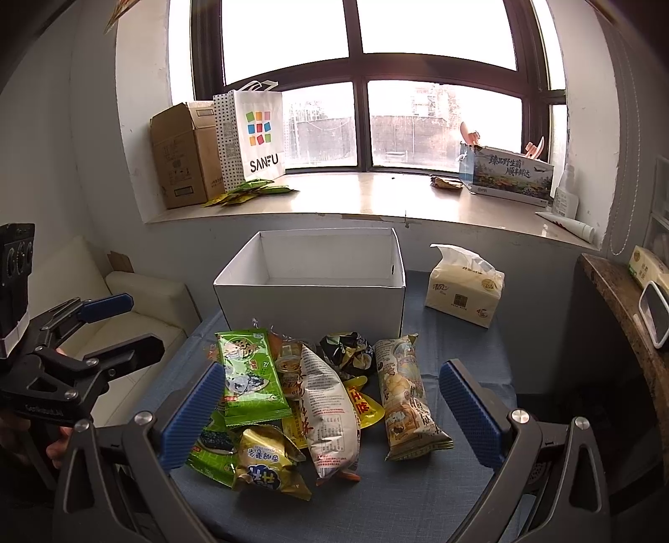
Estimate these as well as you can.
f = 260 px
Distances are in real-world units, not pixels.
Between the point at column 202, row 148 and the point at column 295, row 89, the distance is 51cm.
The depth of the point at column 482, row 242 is 49cm.
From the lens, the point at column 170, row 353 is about 82cm away.
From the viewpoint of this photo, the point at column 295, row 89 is 87cm away.
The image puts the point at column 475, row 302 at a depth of 40cm.
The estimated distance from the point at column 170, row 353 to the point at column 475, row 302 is 98cm.
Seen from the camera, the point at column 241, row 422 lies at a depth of 25cm.
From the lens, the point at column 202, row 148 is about 71cm away.
